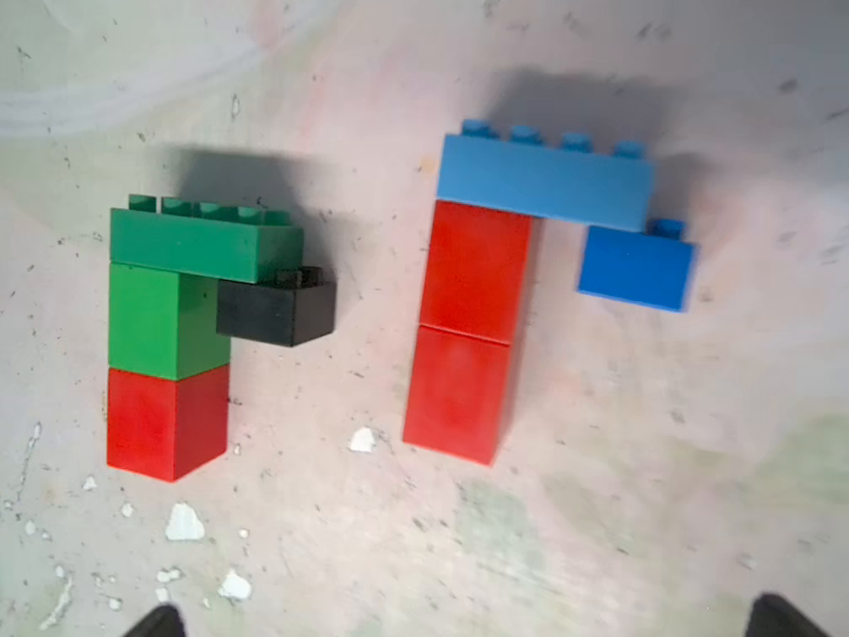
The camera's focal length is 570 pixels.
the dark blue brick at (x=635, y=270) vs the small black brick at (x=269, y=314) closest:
the dark blue brick
